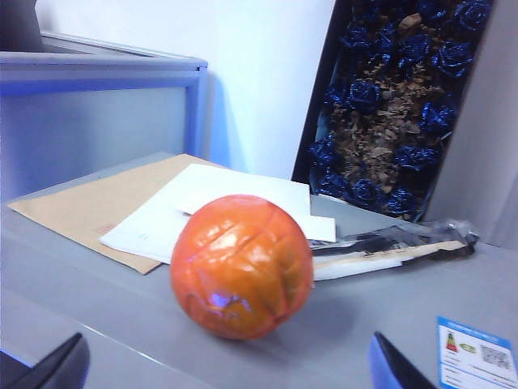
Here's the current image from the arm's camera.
With x set to the orange @ <241, 265>'s center column, would img[:, :x] contain the sticker @ <475, 358>'s center? -> no
Which way do you tap the orange @ <241, 265>, right or left in this view, to open the gap between it and the sticker @ <475, 358>? -> left
